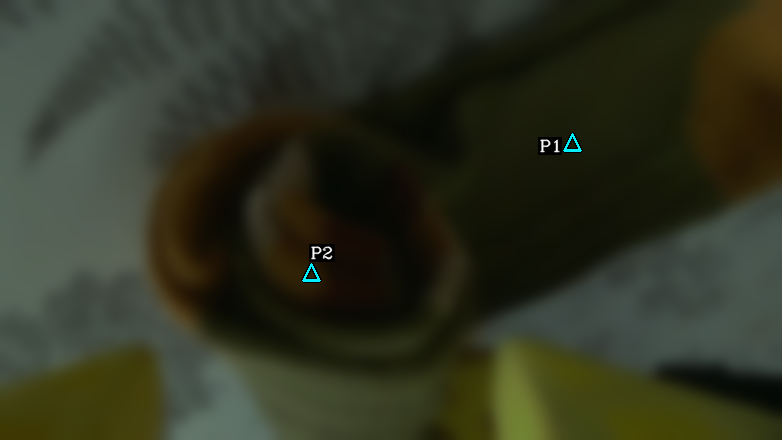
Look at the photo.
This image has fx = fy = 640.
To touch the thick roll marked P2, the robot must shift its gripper three millimetres to the left, fourteen millimetres up and six millimetres forward.
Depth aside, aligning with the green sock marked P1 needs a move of sixty millimetres to the right and five millimetres up.
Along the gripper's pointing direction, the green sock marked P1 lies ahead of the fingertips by sixty-nine millimetres.
